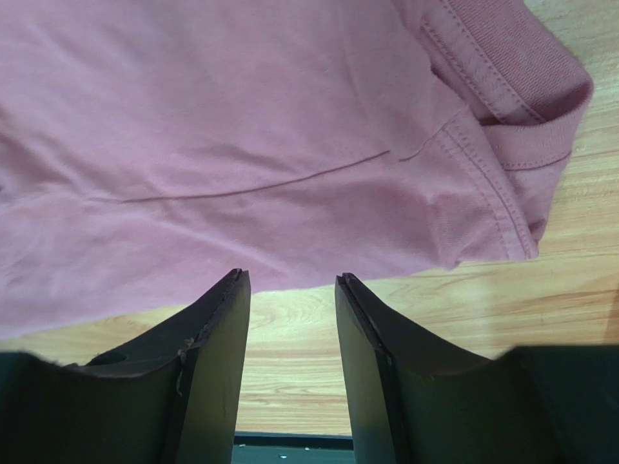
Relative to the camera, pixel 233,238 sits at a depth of 20.7 cm.
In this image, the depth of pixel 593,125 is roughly 16.2 cm.
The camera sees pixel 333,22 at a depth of 15.2 cm.
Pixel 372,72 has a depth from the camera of 15.3 cm.
